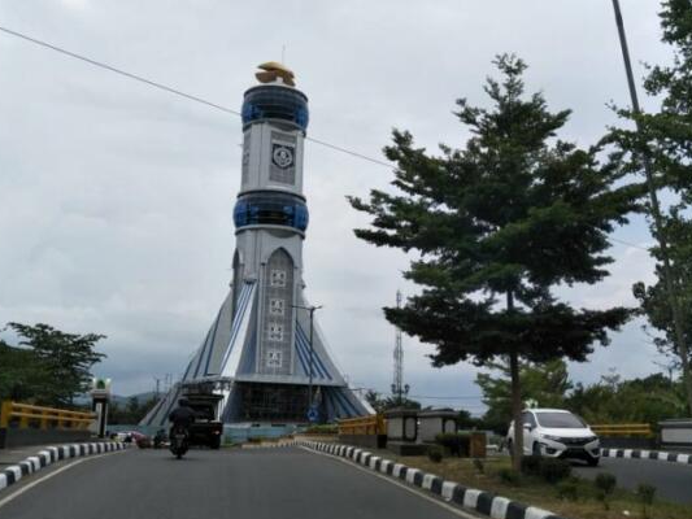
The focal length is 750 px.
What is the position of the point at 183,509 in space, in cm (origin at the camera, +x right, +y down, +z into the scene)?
(-191, 295, 897)

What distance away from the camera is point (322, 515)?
8.74 metres

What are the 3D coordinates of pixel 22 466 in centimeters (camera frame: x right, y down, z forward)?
(-554, 355, 1316)

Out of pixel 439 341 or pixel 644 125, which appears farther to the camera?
pixel 439 341

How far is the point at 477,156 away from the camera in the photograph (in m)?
13.1

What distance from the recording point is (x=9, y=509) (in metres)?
9.10

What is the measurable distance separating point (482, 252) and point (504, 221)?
0.89m

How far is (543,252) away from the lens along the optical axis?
12.9 m

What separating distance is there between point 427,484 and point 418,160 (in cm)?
561

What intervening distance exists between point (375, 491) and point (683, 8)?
8.14 m

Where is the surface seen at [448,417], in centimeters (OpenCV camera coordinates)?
(284, 436, 2064)

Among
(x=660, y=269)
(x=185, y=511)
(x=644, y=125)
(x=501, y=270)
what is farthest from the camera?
(x=660, y=269)

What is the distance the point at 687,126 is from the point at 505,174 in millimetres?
5786

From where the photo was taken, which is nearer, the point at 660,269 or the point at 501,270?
the point at 501,270

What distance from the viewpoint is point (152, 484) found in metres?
11.5

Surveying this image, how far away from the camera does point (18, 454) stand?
1605 cm

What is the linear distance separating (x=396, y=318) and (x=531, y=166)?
3.60 m

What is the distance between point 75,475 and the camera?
1314cm

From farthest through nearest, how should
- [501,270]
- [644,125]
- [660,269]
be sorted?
1. [660,269]
2. [501,270]
3. [644,125]

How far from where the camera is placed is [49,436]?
2143 cm

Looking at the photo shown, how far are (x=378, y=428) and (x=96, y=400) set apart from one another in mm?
12621

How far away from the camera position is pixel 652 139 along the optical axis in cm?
737

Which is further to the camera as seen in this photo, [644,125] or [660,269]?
[660,269]
